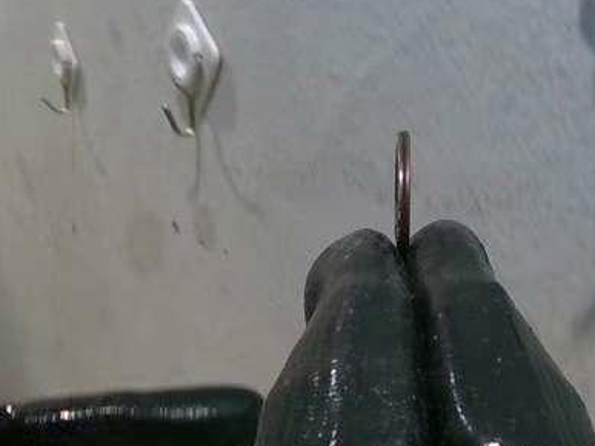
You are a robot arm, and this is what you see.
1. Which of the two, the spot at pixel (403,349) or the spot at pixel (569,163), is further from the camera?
The spot at pixel (569,163).
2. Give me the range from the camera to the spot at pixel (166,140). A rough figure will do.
37 cm.
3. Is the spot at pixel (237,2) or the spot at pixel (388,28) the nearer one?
The spot at pixel (388,28).
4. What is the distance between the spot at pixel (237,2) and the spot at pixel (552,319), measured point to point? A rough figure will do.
19 cm.
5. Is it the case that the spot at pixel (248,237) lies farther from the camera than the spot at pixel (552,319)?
Yes.
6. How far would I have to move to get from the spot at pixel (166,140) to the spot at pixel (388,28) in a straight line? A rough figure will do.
20 cm.
